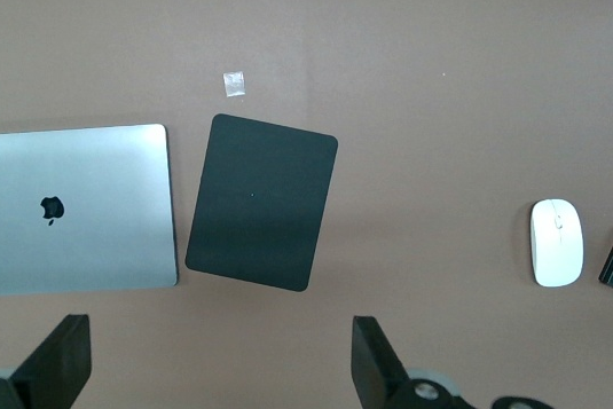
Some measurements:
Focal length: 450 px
Prompt: If a tool must reach the mouse from the side not facing the silver laptop, is that right or left, from the camera's view? Format: JSON
Response: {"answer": "right"}

Prompt: Which side of the frame, right or left, holds the mouse? Format: JSON
Response: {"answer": "right"}

Prompt: Holding which one near the lens would let the robot see less of the scene, the silver laptop or the mouse? Format: JSON
Response: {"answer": "the silver laptop"}

Prompt: Suppose the image is mirrored across its horizontal midline. Is the silver laptop then left or right of centre? Format: JSON
Response: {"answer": "left"}

Prompt: Placing ten identical items end to end, which would make the longer row: ten of the silver laptop or the mouse? Format: JSON
Response: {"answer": "the silver laptop"}

